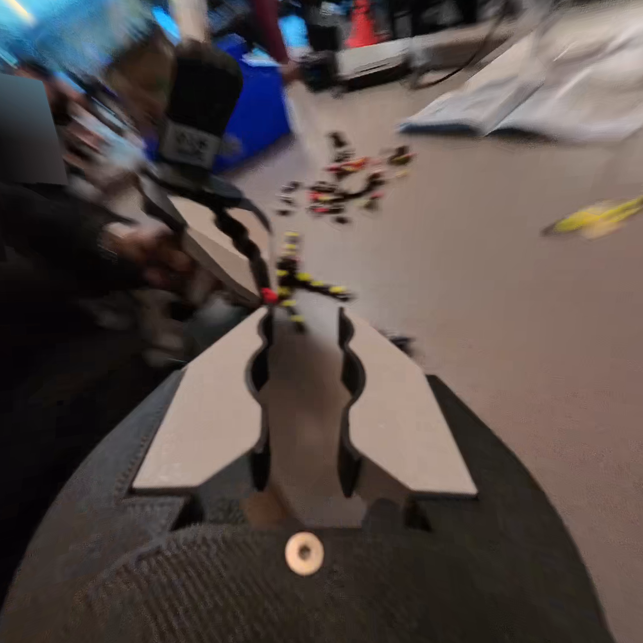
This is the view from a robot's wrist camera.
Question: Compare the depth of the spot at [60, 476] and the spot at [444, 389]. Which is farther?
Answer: spot at [60, 476]

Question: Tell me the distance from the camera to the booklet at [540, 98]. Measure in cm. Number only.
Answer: 37.8

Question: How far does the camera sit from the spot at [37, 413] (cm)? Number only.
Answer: 19.7

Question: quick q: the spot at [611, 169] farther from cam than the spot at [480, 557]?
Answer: yes

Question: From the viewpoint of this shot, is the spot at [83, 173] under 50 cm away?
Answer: no

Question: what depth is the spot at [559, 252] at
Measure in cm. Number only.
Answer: 25.1

